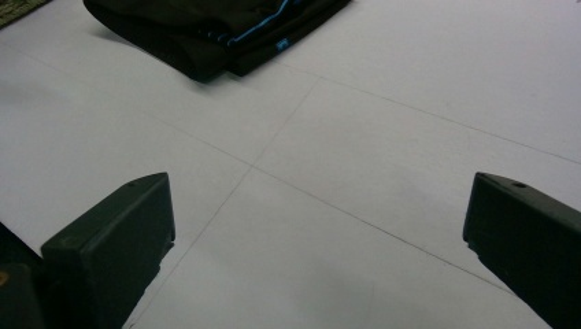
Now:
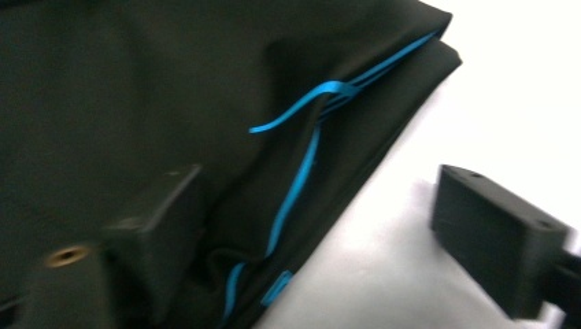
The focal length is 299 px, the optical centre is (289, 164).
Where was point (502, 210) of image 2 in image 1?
on the gripper
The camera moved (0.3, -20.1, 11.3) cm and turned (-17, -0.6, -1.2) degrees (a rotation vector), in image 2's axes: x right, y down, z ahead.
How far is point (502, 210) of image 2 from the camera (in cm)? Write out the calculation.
Match in image 1: it moves with the camera, so can't triangulate
Depth ≈ 5.8 cm
